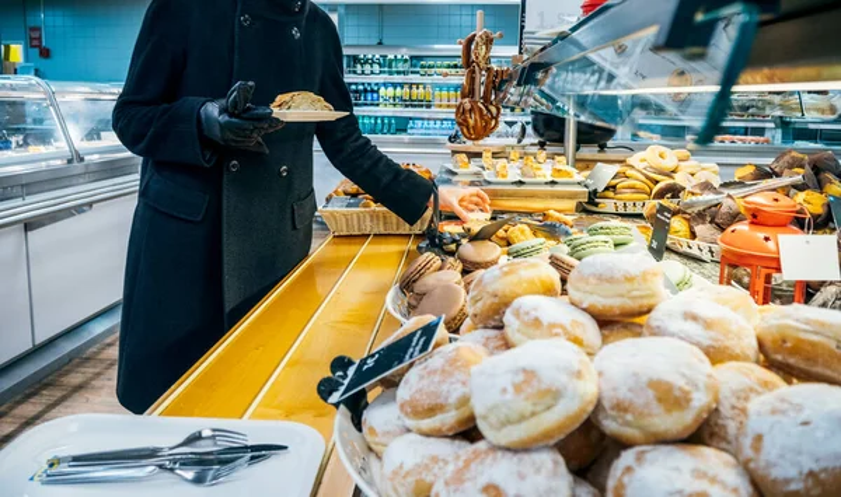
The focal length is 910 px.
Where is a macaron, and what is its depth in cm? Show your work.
Position in the image: (445, 305)
Edge pixels: (421, 301), (466, 308)
Size in the image = √((466 - 421)² + (308 - 301)²) = 46 px
Physical size ≈ 4.9 cm
Distance = focal length · physical size / size in the image = 910 · 4.9 / 46 = 96.9 cm
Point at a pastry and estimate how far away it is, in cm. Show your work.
Position in the image: (533, 394)
Edge pixels: (475, 415), (595, 371)
Size in the image = √((595 - 475)² + (415 - 371)²) = 128 px
Physical size ≈ 8.8 cm
Distance = focal length · physical size / size in the image = 910 · 8.8 / 128 = 62.6 cm
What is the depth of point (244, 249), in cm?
137.2
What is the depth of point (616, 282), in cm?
72.0
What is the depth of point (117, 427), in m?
0.837
